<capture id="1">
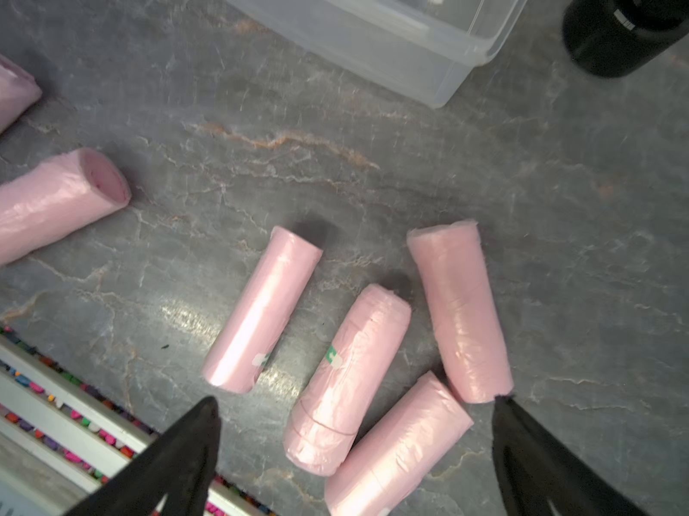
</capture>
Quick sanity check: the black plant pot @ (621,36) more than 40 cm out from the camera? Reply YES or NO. NO
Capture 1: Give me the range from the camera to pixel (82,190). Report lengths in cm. around 23.4 cm
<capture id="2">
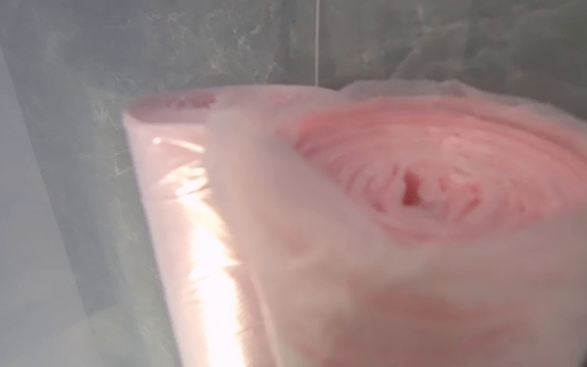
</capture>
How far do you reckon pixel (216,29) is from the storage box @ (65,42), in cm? around 15.0 cm
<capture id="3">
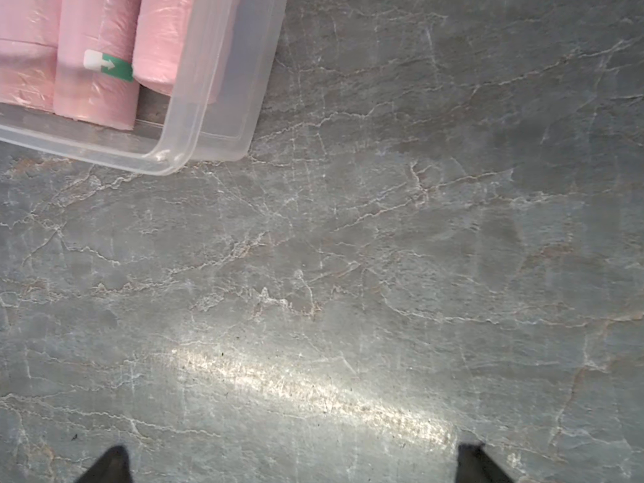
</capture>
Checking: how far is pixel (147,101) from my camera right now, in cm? around 26.4 cm
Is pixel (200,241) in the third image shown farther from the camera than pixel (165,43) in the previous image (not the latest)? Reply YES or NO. YES
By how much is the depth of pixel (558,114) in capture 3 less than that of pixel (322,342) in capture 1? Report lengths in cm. 5.7 cm
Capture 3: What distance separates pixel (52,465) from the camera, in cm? around 30.3 cm
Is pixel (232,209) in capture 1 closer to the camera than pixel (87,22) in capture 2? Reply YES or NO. NO
